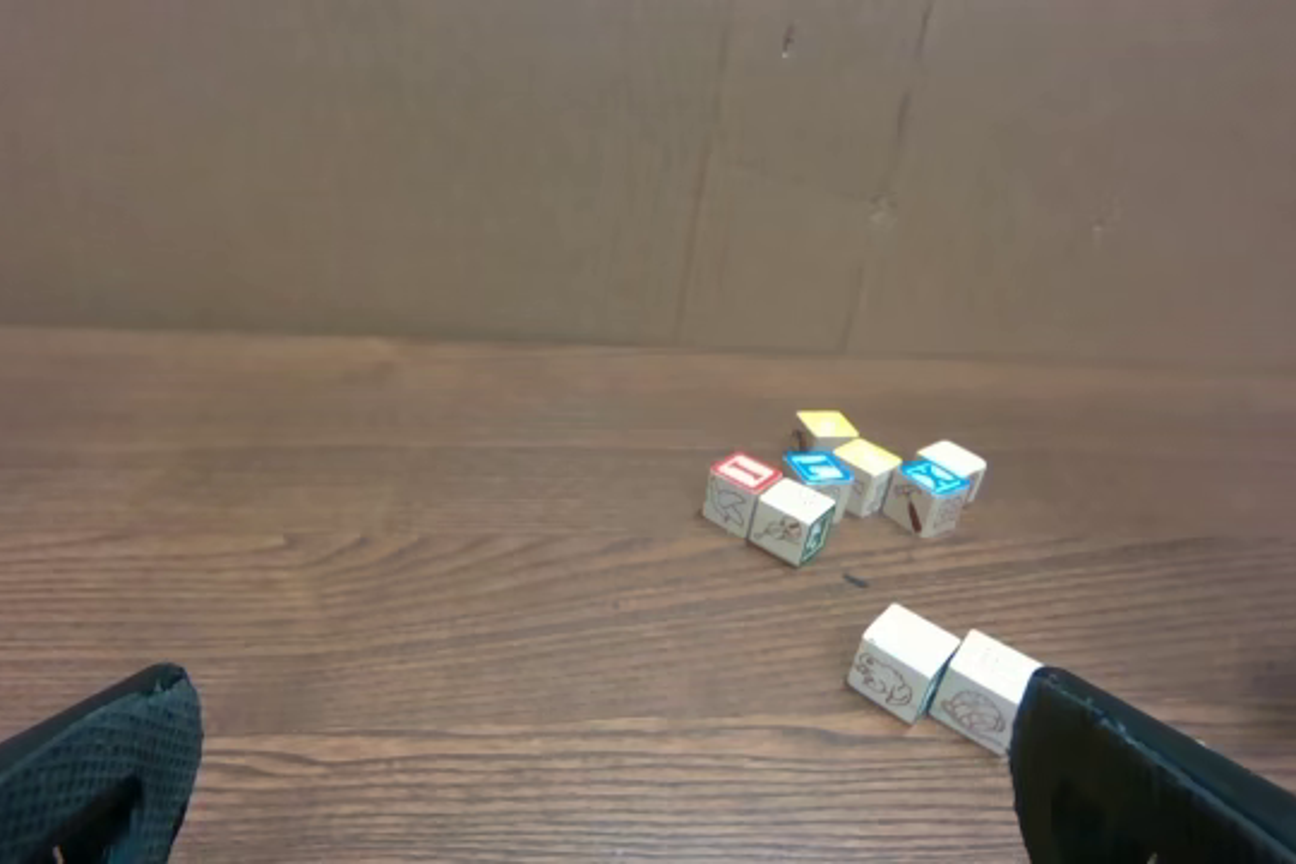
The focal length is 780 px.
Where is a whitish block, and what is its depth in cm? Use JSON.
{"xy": [908, 646], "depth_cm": 31.4}
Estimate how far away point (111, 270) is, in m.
0.57
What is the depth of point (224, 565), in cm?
36.2
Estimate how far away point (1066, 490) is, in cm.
49.1
